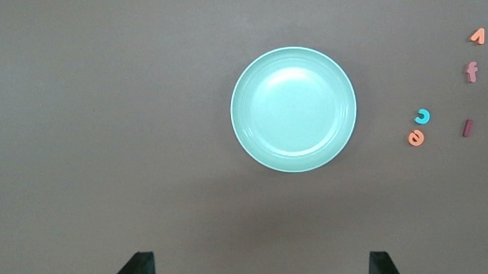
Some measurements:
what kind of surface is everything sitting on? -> Everything is on a plain, flat grey-brown surface.
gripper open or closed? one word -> Open
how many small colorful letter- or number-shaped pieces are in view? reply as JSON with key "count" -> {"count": 5}
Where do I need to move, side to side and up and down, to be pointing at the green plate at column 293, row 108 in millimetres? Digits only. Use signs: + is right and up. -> [+21, +47]
